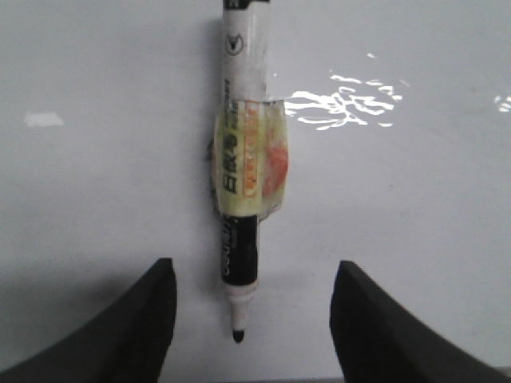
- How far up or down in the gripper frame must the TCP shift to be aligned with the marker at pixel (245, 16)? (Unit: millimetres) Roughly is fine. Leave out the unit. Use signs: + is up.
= 75
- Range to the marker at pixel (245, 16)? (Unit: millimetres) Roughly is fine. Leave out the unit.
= 121
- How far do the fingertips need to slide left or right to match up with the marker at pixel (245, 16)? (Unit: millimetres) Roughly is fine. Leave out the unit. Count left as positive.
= 2
